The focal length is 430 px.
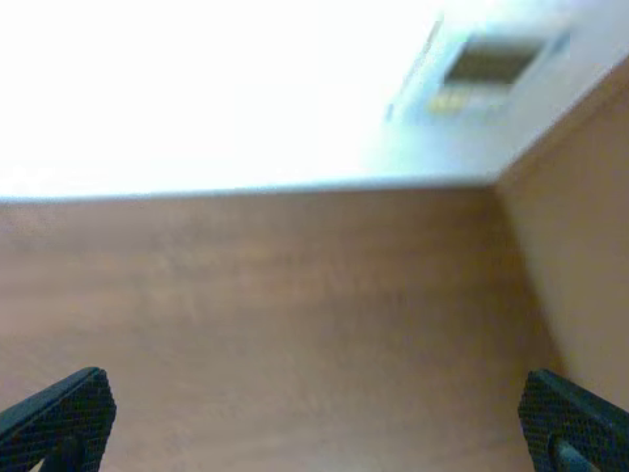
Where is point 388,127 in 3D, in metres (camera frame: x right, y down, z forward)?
(0.079, -0.115, 0.451)

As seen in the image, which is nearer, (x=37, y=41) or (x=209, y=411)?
(x=37, y=41)

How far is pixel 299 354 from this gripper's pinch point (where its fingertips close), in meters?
0.355

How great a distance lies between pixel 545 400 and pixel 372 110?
373 millimetres

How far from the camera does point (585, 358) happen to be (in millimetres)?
485

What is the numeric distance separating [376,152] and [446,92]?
0.109 m

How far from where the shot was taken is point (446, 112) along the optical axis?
1.444 feet

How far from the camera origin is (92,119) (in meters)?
0.374

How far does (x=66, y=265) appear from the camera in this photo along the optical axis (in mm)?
418

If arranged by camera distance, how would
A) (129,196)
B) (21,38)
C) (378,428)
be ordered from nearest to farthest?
(21,38) < (378,428) < (129,196)

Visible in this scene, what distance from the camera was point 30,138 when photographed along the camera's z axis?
38.2cm

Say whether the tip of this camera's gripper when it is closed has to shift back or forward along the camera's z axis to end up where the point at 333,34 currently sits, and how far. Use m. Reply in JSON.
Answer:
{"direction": "forward", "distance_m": 0.237}

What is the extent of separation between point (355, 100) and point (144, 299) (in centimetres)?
28.5

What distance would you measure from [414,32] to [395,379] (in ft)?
1.102

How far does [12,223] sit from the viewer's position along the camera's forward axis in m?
0.422

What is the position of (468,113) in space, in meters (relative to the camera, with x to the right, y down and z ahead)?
(0.163, -0.130, 0.449)

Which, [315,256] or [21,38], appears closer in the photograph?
[21,38]

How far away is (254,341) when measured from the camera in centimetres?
43.3

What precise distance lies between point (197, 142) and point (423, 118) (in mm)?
235

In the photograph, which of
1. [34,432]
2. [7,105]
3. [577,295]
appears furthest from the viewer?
[577,295]

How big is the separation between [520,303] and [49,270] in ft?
1.747

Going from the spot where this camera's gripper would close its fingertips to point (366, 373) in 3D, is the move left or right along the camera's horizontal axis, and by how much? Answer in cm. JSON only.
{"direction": "right", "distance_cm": 5.5}

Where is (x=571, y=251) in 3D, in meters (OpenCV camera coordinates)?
(0.302, 0.018, 0.495)

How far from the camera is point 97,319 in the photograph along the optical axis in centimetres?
40.5

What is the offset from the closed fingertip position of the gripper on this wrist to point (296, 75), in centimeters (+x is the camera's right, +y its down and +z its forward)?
(-1.5, -17.3, 27.0)

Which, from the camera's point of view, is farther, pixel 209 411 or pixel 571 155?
pixel 571 155

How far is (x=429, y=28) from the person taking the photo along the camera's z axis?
13.23 inches
